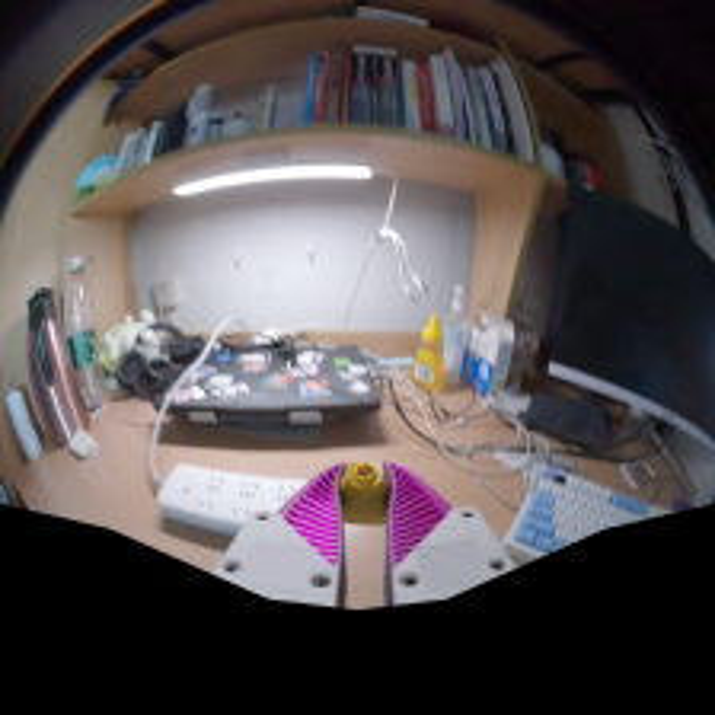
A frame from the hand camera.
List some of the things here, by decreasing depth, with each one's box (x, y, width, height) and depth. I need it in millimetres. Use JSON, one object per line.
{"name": "clear plastic bottle", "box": [444, 284, 25, 102], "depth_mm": 566}
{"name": "yellow glue bottle", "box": [412, 313, 32, 83], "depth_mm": 526}
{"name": "blue and white box", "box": [463, 310, 51, 86], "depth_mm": 511}
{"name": "black laptop with stickers", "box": [169, 345, 211, 80], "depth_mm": 421}
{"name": "white power strip", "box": [156, 463, 147, 73], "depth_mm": 232}

